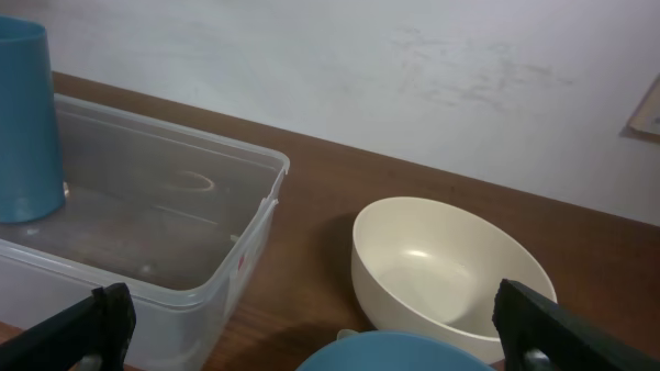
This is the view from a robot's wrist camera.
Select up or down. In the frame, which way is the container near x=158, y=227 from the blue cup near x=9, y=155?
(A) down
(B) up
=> A
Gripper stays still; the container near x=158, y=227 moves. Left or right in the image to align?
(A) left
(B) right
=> B
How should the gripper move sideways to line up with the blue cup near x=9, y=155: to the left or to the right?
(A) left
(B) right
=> A
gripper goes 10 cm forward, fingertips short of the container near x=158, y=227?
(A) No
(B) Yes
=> B
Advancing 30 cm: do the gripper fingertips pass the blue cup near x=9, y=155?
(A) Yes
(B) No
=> A
